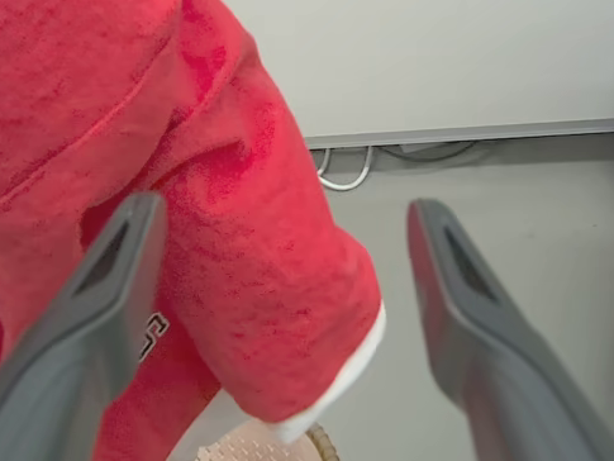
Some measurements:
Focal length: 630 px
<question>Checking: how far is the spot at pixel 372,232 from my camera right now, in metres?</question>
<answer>The range from the camera to the spot at pixel 372,232 is 0.798 m.</answer>
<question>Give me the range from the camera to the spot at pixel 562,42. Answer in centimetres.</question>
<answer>The distance from the camera to the spot at pixel 562,42 is 70.4 cm.</answer>
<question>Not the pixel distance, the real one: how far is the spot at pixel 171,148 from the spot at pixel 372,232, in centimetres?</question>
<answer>Straight-line distance, the spot at pixel 171,148 to the spot at pixel 372,232: 66.1 cm.</answer>
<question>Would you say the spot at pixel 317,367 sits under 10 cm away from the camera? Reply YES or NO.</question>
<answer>NO.</answer>
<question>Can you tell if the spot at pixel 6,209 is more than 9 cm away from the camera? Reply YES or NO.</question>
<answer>YES.</answer>
